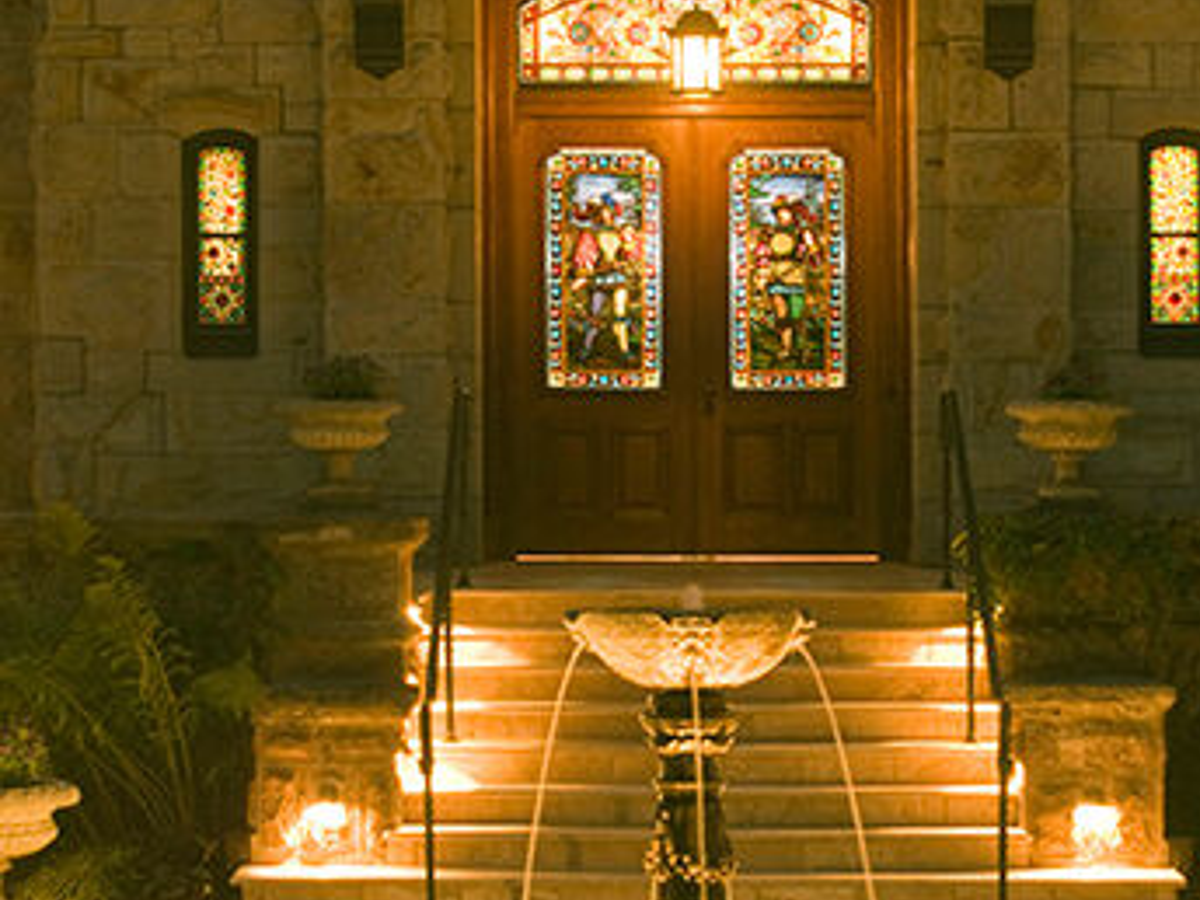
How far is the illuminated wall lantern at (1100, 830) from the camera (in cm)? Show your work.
Opposite edges: (1093, 803), (1093, 864)
True size ≈ 24.9 cm
Size in pixels = 864 − 803 = 61 px
Focal length ≈ 3460 px
Depth = focal length × true size ÷ size in pixels = 3460 × 24.9 ÷ 61 = 1412.4 cm
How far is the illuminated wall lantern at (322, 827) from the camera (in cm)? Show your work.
Opposite edges: (282, 836), (374, 836)
True size ≈ 37.7 cm
Size in pixels = 374 − 282 = 92 px
Depth = focal length × true size ÷ size in pixels = 3460 × 37.7 ÷ 92 = 1417.8 cm
